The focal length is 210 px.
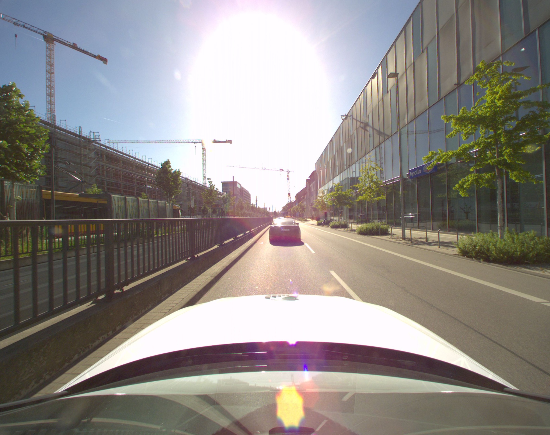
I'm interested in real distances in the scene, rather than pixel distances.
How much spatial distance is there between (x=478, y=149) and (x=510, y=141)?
1.71 meters

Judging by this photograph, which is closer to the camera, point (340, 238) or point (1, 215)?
point (1, 215)

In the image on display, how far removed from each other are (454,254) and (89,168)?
66.0m

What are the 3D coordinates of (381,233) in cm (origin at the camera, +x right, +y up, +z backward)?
(808, -134, -1622)

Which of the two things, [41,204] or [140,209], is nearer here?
[41,204]

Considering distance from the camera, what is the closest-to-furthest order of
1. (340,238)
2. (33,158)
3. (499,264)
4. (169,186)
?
(499,264)
(33,158)
(340,238)
(169,186)

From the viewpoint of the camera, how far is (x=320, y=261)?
22.8ft

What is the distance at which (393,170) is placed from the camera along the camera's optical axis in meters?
20.2

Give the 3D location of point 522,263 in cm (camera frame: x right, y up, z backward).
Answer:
(747, -141, -630)

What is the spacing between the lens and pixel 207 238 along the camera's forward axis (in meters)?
6.16

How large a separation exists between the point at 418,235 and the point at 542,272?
9031 millimetres

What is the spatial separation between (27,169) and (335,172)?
4007 centimetres

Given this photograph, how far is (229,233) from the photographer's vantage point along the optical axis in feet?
28.9

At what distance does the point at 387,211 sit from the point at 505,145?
14.5m

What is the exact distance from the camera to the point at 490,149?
7578mm

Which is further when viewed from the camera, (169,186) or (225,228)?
(169,186)

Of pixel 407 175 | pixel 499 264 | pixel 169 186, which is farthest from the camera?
pixel 407 175

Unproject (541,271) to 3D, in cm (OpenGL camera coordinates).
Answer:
(680, -142, -533)

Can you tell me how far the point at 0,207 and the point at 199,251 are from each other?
879 cm

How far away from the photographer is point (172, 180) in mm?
17695

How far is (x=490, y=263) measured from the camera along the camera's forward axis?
649cm

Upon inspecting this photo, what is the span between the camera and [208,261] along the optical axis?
568cm

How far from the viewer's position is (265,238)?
14916mm
